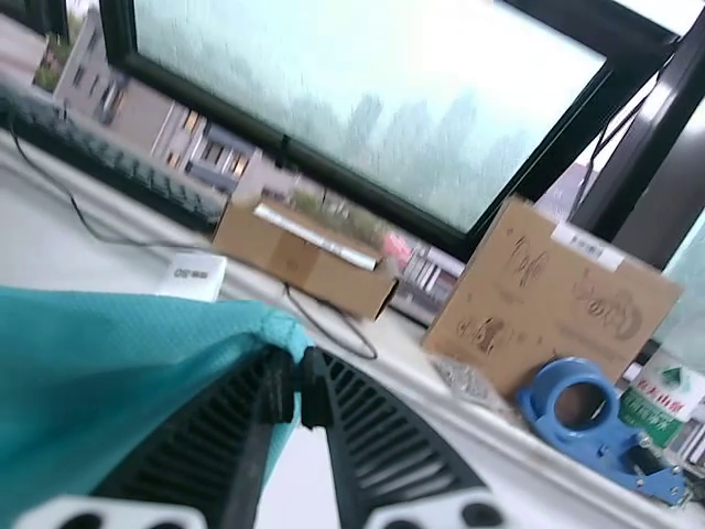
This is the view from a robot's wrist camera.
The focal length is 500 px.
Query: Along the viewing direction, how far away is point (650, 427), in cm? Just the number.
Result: 58.4
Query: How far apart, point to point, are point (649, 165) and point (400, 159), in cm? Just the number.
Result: 32.5
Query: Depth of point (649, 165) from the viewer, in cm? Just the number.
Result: 60.8
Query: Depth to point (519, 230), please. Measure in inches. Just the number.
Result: 21.1
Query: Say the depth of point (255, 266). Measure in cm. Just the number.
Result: 53.6
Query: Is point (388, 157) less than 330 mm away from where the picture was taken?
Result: No
